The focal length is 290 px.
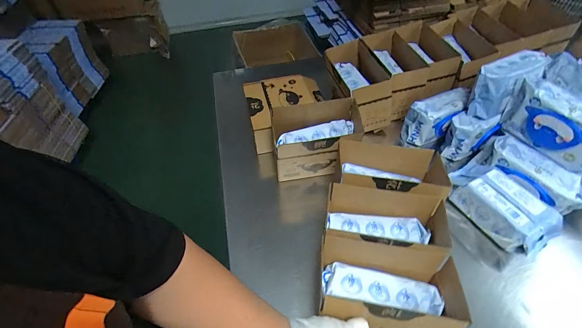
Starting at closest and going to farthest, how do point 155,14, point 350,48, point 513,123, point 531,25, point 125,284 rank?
point 125,284
point 513,123
point 350,48
point 531,25
point 155,14

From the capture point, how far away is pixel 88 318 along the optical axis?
0.20 meters

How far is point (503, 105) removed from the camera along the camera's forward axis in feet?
2.21

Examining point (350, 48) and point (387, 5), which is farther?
point (387, 5)

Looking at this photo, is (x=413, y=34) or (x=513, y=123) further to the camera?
(x=413, y=34)

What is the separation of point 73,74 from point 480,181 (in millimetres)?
2187

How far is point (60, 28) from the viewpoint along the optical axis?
1.76m

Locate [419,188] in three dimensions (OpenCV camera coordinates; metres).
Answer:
(0.219, 0.041, 0.496)

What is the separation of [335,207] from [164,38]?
2.32m

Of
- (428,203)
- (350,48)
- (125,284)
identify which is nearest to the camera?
(125,284)

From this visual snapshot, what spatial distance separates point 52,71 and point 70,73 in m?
0.24

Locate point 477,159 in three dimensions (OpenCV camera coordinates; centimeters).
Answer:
(44.8, -1.1, 69.9)

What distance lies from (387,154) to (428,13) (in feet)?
2.54

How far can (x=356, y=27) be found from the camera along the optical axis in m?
1.18

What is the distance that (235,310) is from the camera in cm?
32.8

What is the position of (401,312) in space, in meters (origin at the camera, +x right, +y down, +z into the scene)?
(0.145, 0.195, 0.380)

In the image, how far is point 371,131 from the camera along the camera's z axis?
815mm

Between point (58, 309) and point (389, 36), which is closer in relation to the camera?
point (58, 309)

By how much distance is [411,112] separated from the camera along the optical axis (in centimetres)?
72.4

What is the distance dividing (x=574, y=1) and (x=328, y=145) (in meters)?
1.34

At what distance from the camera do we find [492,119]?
691mm

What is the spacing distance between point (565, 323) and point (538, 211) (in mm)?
196

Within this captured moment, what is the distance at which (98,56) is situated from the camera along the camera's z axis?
6.200 feet
